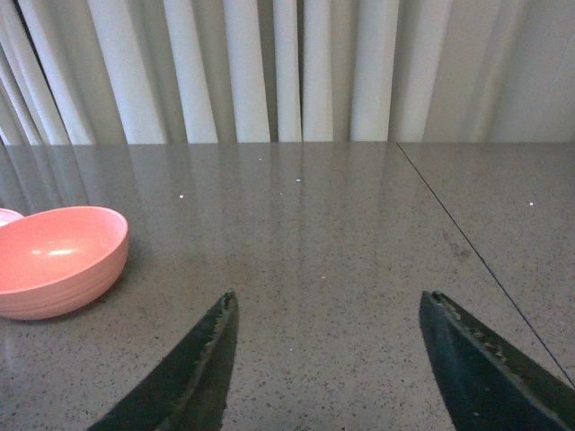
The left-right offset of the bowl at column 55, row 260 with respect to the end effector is 23.7 centimetres to the left.
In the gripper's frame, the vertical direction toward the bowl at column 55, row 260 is down.
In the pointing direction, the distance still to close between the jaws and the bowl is 20.4 centimetres.
